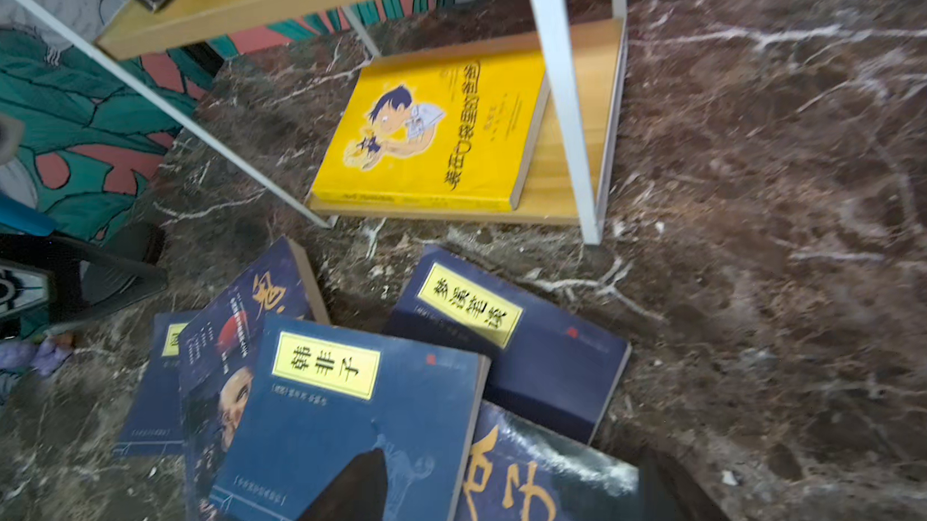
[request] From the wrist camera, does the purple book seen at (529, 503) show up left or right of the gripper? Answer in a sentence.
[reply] The side of the gripper that the purple book seen at (529, 503) is on is the right.
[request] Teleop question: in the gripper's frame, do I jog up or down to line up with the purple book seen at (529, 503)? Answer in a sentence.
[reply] In the end effector's frame, the vertical direction toward the purple book seen at (529, 503) is down.
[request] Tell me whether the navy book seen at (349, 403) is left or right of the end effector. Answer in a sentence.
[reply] Relative to my fingers, the navy book seen at (349, 403) is on my left.
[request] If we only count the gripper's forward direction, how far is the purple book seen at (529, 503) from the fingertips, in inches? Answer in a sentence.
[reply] Ignoring sideways offset, the purple book seen at (529, 503) is ahead of the fingertips along the gripper's pointing direction by 2.9 in.
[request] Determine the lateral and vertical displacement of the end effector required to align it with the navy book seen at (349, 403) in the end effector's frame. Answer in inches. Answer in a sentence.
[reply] To center the navy book seen at (349, 403) on the tool axis, the gripper moves 4.4 in to the left and 4.7 in down.
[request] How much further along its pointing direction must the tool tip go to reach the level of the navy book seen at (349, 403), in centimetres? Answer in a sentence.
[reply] In the pointing direction, the distance still to close between the jaws and the navy book seen at (349, 403) is 13.5 cm.
